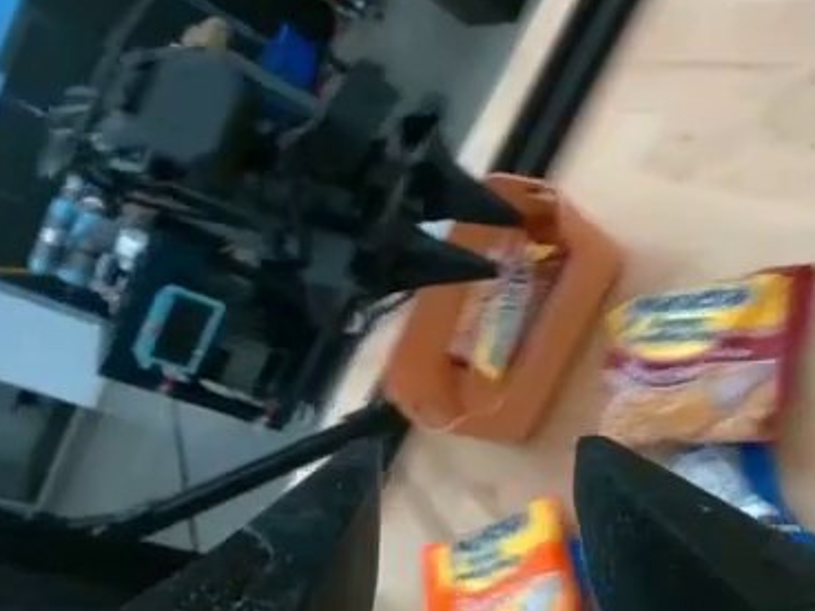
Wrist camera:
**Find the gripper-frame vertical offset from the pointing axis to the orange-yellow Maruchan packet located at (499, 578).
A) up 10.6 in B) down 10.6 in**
B

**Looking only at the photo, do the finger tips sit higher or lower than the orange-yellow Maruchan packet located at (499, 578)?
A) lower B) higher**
B

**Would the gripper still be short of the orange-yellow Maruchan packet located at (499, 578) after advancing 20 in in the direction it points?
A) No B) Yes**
A

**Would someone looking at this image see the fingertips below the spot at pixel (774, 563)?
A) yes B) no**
B

